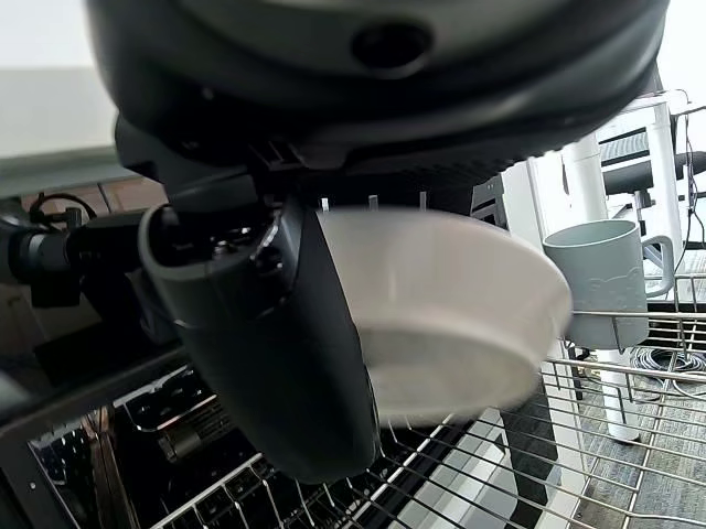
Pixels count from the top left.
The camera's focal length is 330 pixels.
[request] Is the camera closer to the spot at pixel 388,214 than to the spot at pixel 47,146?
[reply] yes
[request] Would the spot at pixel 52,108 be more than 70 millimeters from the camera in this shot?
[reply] yes
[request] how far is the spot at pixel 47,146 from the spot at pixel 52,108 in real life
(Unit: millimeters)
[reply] I'd say 17 millimeters.
